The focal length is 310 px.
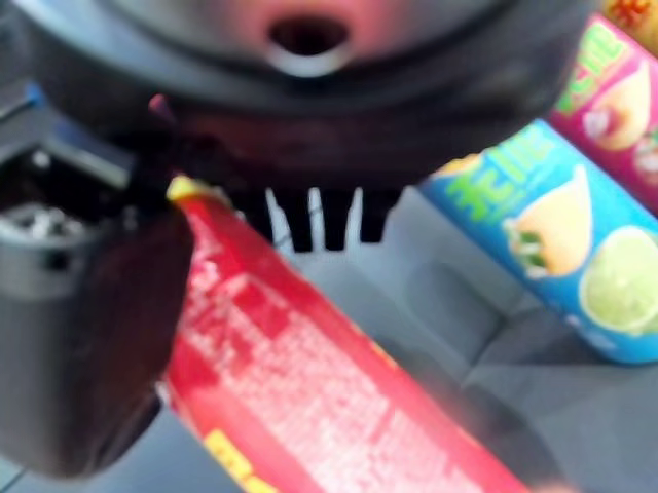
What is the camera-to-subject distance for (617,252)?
130mm

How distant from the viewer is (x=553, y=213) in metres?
0.13

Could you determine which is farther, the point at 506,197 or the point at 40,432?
the point at 506,197

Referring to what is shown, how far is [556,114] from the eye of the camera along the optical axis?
0.755 ft

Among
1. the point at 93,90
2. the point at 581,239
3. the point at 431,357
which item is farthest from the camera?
the point at 431,357

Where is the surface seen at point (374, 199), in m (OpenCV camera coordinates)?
(0.015, -0.018, 0.100)

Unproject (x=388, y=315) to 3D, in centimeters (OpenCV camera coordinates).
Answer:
(5.5, 5.4, 28.3)

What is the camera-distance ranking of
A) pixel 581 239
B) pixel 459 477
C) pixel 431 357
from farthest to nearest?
1. pixel 431 357
2. pixel 581 239
3. pixel 459 477

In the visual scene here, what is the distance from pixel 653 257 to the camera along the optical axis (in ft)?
0.42

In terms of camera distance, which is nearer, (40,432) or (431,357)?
(40,432)

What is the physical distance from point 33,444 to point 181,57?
3.53 inches

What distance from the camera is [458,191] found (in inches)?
5.82

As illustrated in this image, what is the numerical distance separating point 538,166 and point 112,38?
15.1 cm

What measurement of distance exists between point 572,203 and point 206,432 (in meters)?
0.16

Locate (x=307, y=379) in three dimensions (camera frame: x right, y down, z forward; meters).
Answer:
(-0.005, 0.030, 0.075)

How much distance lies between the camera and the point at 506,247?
150 millimetres

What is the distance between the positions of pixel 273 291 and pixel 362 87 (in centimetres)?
5.2

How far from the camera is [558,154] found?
0.437ft

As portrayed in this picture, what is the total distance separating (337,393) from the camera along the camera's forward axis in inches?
2.92

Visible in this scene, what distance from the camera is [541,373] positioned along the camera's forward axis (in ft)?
0.63

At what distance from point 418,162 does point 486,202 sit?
99 mm

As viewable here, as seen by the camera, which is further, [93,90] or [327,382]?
[327,382]

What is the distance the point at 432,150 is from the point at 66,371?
8.6cm
